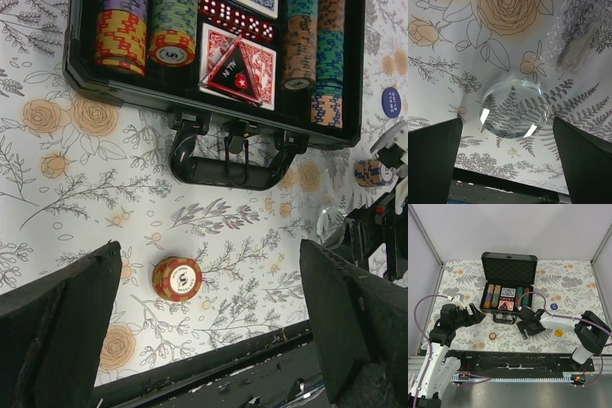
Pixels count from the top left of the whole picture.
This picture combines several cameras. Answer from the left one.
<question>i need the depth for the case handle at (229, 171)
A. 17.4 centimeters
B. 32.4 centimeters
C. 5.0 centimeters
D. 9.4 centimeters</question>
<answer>B.</answer>
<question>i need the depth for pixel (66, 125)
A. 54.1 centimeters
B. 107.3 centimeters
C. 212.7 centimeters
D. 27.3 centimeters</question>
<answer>D.</answer>
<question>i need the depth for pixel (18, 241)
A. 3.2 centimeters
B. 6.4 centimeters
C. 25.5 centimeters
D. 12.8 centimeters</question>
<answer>C.</answer>
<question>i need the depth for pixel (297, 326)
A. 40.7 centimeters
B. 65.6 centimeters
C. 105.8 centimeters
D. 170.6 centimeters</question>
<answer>A.</answer>
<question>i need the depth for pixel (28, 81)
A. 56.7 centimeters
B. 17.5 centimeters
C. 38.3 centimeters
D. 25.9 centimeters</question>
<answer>D.</answer>
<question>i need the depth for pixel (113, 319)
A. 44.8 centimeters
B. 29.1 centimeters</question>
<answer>B.</answer>
